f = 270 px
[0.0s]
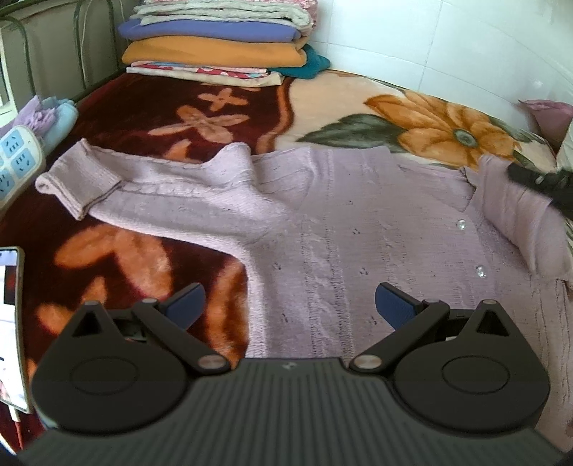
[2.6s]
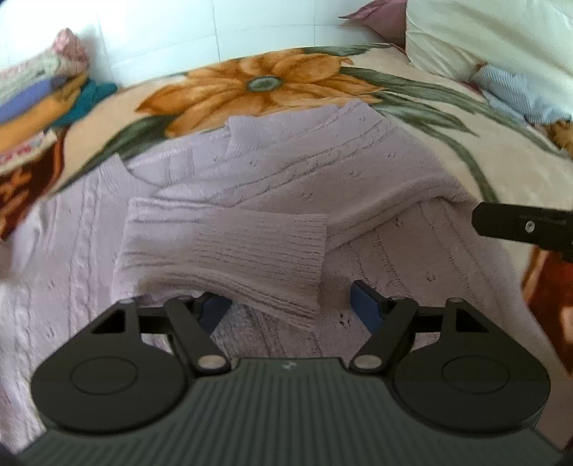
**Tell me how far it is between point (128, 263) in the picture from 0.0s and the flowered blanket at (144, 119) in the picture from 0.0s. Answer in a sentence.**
My estimate is 294 mm.

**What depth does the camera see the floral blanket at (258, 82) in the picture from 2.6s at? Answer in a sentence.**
That's 498 mm.

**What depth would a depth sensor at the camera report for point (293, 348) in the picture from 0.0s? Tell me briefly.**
179 mm.

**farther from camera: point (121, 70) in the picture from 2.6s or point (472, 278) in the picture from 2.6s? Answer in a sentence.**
Point (121, 70) in the picture from 2.6s is the farther one.

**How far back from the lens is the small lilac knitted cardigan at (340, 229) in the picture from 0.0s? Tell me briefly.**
Looks like 266 mm.

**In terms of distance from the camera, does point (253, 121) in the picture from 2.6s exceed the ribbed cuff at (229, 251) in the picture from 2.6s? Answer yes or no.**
yes

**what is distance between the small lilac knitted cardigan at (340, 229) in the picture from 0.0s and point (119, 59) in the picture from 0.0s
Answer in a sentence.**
I get 719 mm.

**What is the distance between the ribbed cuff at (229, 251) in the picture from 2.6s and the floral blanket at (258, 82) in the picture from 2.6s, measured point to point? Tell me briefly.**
457 mm or so.

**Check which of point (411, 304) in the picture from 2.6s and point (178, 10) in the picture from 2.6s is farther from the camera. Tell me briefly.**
point (178, 10) in the picture from 2.6s

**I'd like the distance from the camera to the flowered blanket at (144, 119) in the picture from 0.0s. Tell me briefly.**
Roughly 386 mm from the viewpoint.

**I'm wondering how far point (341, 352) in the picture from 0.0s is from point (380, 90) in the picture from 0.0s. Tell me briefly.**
Looks like 638 mm.

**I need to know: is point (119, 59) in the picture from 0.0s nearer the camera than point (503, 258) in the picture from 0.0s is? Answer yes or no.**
no

